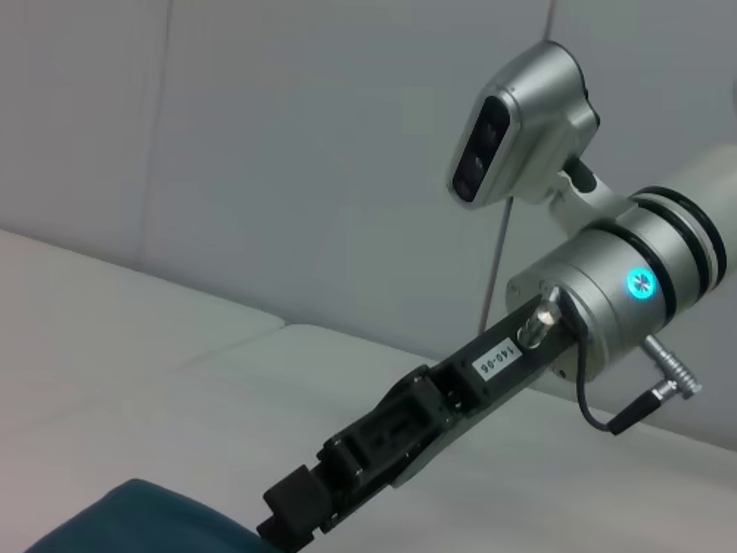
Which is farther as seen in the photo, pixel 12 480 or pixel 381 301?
pixel 381 301

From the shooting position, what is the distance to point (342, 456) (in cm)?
38.1

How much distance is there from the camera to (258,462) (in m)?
0.559

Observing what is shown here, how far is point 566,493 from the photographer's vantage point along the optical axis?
0.605 metres

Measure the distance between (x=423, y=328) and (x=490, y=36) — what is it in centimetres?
27.3

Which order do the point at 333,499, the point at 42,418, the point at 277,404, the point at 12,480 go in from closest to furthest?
the point at 333,499
the point at 12,480
the point at 42,418
the point at 277,404

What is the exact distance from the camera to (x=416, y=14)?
810 millimetres

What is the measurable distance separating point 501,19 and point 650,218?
38.8 cm

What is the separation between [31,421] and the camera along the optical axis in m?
0.554

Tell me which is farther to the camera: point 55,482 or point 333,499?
point 55,482

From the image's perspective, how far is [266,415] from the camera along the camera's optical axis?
2.079 feet

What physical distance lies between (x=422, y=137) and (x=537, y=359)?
44.3cm

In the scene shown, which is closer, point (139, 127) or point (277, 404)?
point (277, 404)

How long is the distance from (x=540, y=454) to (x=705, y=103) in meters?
0.315

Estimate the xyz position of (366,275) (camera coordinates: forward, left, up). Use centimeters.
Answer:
(86.5, 0.2, 0.1)

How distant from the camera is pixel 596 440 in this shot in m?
0.718

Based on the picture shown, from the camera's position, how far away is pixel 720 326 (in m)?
0.759

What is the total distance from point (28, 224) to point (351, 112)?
410mm

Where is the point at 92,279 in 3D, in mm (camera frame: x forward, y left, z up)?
(888, 274, -3)

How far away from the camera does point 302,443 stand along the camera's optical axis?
0.600m

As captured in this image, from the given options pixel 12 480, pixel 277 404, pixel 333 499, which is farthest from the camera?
pixel 277 404

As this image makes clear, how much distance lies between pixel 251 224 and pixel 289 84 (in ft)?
0.477

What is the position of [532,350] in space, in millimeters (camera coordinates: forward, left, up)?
(414, -75, -34)
